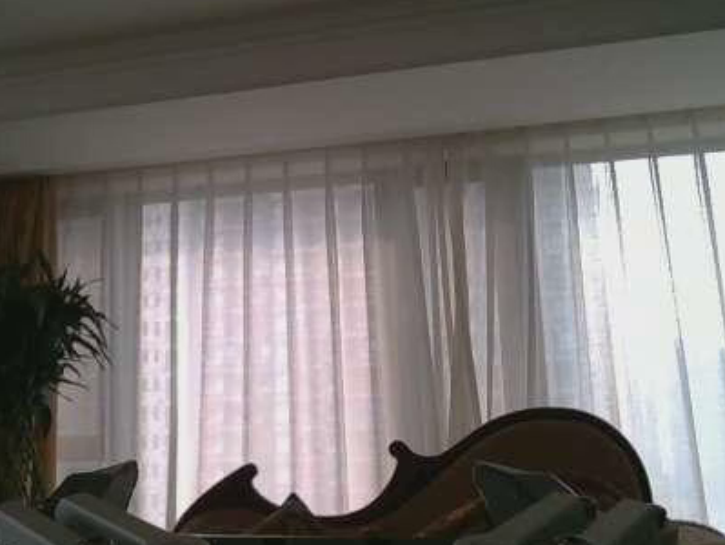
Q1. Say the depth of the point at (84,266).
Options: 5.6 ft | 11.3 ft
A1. 11.3 ft

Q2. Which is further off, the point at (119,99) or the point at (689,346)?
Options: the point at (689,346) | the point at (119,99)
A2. the point at (689,346)

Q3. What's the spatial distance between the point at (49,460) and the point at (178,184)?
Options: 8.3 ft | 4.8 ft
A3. 4.8 ft

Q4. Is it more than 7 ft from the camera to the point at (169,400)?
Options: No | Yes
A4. Yes

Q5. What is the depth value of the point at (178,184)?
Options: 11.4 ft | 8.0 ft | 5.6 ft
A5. 11.4 ft

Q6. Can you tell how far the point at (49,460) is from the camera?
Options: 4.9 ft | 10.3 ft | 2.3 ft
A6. 10.3 ft

